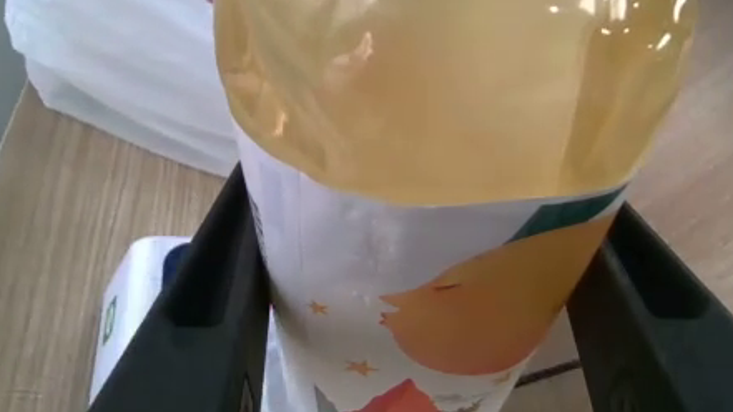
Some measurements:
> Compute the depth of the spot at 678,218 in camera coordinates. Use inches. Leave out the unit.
17.4
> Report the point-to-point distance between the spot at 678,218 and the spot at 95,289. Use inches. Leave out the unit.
16.8
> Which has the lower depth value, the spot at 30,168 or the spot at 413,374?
spot at 413,374
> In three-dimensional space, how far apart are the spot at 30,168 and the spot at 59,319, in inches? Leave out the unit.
3.2
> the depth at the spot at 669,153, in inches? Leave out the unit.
18.1
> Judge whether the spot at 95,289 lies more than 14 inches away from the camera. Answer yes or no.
no
